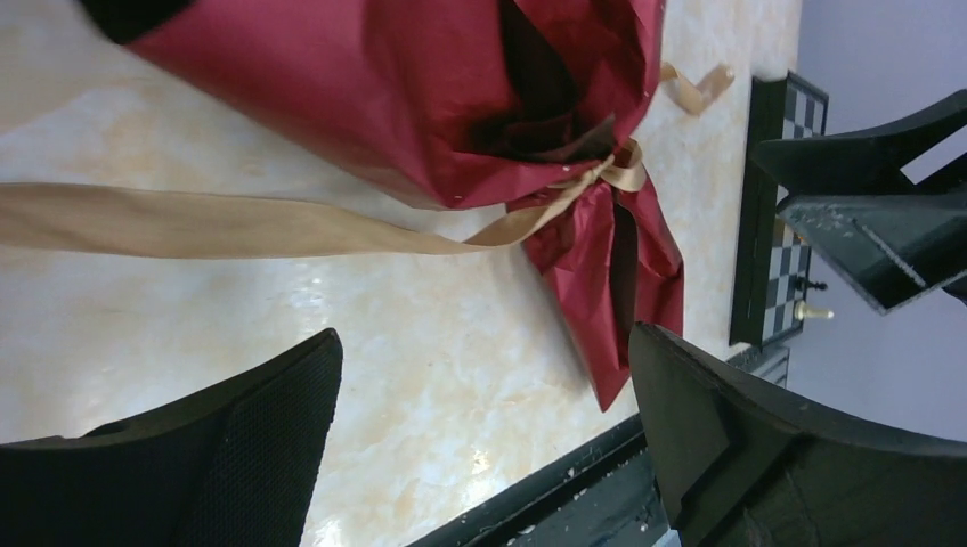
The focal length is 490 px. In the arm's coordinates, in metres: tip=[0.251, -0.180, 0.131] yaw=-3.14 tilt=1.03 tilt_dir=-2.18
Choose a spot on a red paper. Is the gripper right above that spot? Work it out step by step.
Red paper: pixel (454, 99)
Spot straight below the gripper: (320, 297)
Gap right in the image ≈ 0.016 m
Gap up in the image ≈ 0.079 m
Image right, in the arm's axes = (cos(yaw), sin(yaw)) = (cos(-3.14), sin(-3.14)) = (-1.000, -0.002)
Image up, in the arm's axes = (-sin(yaw), cos(yaw)) = (0.002, -1.000)
Move = gap right · image right + gap up · image up = 0.016 · (-1.000, -0.002) + 0.079 · (0.002, -1.000) = (-0.016, -0.079) m
Goal = tip + move = (0.251, -0.180) + (-0.016, -0.079) = (0.235, -0.259) m
Distance to move = √((-0.016)² + (-0.079)²) = 0.081 m
Lined up (within 0.02 m)? 0.081 ≥ 0.02, so no
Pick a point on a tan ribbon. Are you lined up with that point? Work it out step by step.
Tan ribbon: pixel (65, 217)
Spot straight below the gripper: (320, 297)
Gap right in the image ≈ -0.091 m
Gap up in the image ≈ 0.036 m
Image right, in the arm's axes = (cos(yaw), sin(yaw)) = (cos(-3.14), sin(-3.14)) = (-1.000, -0.002)
Image up, in the arm's axes = (-sin(yaw), cos(yaw)) = (0.002, -1.000)
Move = gap right · image right + gap up · image up = -0.091 · (-1.000, -0.002) + 0.036 · (0.002, -1.000) = (0.091, -0.036) m
Goal = tip + move = (0.251, -0.180) + (0.091, -0.036) = (0.342, -0.216) m
Distance to move = √(0.091² + (-0.036)²) = 0.098 m
Lined up (within 0.02 m)? 0.098 ≥ 0.02, so no
